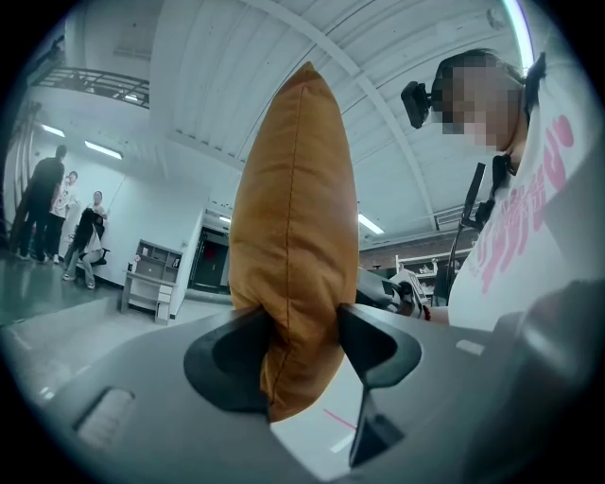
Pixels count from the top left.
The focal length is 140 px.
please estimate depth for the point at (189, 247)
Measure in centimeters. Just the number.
240.8
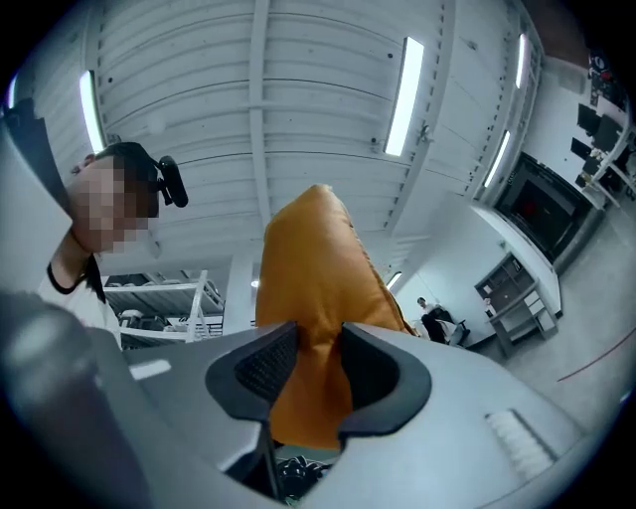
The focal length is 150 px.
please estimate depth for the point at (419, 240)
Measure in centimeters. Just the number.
315.8
